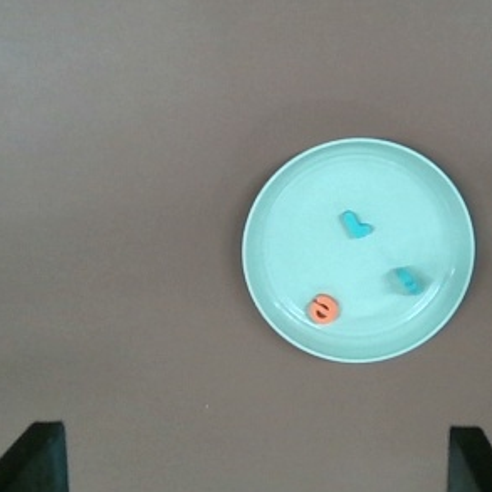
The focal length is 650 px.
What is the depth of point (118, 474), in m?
0.627
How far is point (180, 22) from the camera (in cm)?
54.1
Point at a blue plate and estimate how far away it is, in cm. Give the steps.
Location: (360, 222)
Edge pixels: (242, 251), (474, 251)
Apparent span = 474 - 242 = 232 px
Actual span ≈ 19.9 cm
Depth = focal length * actual span / apparent span = 650 * 19.9 / 232 = 55.8 cm
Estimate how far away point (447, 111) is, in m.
0.554
